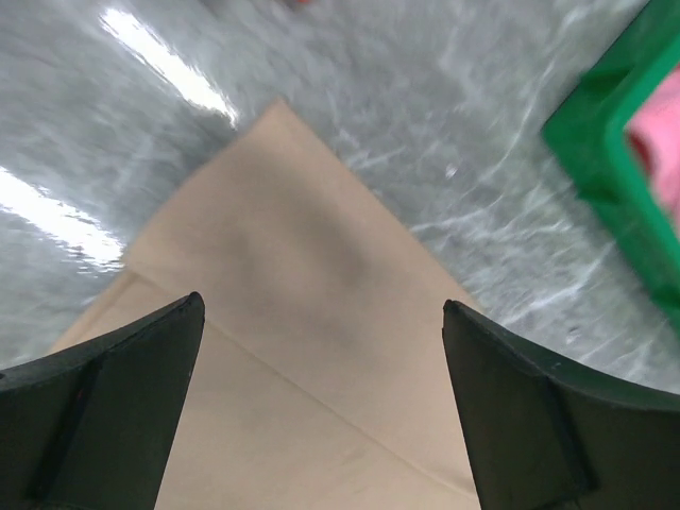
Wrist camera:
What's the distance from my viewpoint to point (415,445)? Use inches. The depth is 11.8 in.
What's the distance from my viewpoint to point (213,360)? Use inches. The depth is 9.2 in.
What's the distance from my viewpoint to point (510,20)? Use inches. The depth is 9.2 in.
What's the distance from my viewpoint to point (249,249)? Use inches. The depth is 8.8 in.
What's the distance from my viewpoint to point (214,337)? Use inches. The depth is 9.1 in.
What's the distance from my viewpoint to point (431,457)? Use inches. The depth is 12.1 in.
